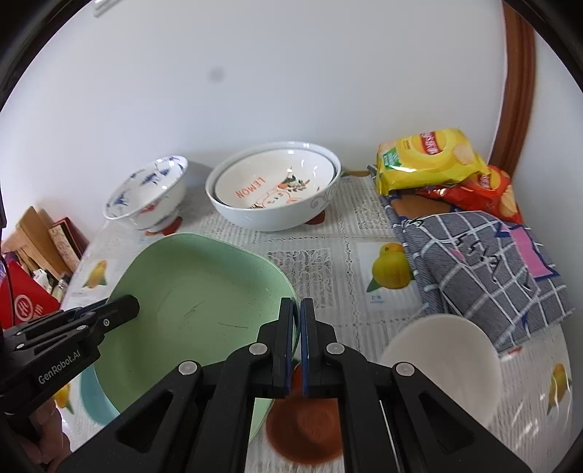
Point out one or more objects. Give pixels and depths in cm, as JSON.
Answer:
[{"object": "brown dish", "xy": [306, 426], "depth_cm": 14.5}, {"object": "white bowl", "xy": [445, 360], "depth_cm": 15.0}, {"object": "checked cloth", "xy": [481, 266], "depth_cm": 20.2}, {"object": "green plate", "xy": [193, 302], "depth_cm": 15.6}]

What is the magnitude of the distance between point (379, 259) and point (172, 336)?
23.4 centimetres

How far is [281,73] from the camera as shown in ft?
0.949

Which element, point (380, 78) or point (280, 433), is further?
point (380, 78)

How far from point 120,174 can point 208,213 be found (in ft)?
0.973

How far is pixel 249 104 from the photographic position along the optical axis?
328mm

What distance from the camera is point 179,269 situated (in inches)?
6.43

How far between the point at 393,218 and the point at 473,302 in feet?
0.592

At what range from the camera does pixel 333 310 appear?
9.04 inches

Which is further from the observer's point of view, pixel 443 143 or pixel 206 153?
pixel 206 153

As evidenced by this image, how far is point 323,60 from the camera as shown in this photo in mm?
271

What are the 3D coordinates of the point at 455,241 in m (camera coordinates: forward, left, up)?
(0.222, -0.192, 0.008)

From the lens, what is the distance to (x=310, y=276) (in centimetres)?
25.9

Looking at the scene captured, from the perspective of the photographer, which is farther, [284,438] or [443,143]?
[443,143]

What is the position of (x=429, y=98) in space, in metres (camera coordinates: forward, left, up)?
(0.301, -0.253, 0.284)

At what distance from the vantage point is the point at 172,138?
35.7cm

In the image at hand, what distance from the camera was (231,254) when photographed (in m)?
0.160

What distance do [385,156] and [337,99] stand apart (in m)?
0.133
